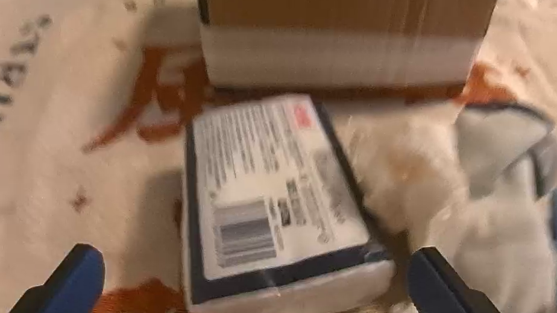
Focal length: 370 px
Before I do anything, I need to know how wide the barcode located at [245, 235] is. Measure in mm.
I'd put it at 23 millimeters.

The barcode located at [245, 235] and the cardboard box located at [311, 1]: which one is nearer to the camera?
Looks like the barcode.

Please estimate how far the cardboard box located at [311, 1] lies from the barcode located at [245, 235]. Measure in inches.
It comes to 5.8 inches.

